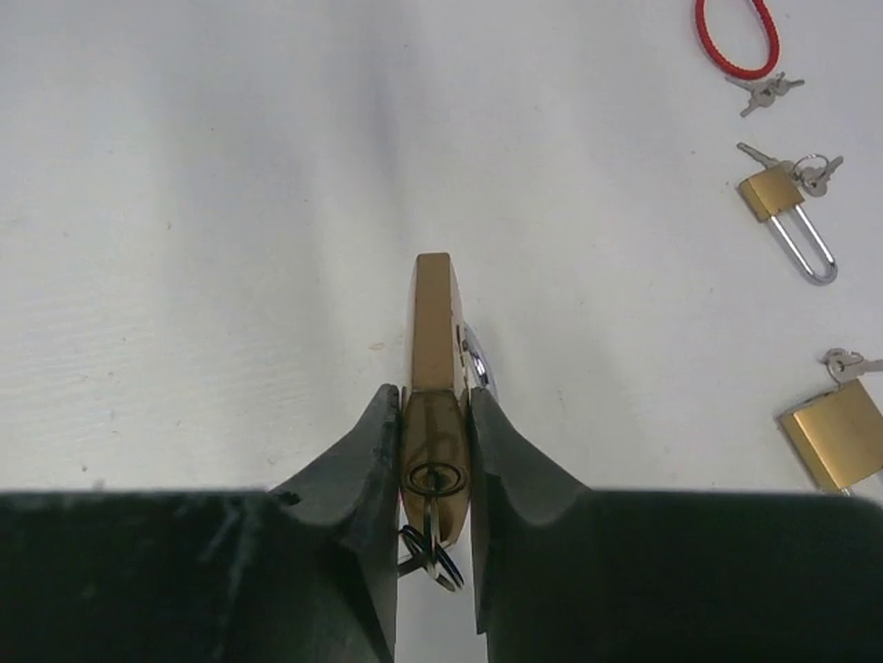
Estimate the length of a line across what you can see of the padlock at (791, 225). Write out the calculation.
Real size ~ 7.3 cm
Edge pixels: (757, 174), (829, 282)
Apparent size = sqrt((829 - 757)**2 + (282 - 174)**2) = 130 px
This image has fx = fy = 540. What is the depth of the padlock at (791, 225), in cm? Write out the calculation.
Distance from the camera = focal length * real size / apparent size = 540 * 7.3 / 130 = 30.3 cm
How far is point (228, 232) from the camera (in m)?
0.248
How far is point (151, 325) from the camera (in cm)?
22.7
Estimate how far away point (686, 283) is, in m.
0.284
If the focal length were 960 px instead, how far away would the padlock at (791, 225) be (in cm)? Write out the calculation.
Distance from the camera = focal length * real size / apparent size = 960 * 7.3 / 130 = 53.9 cm
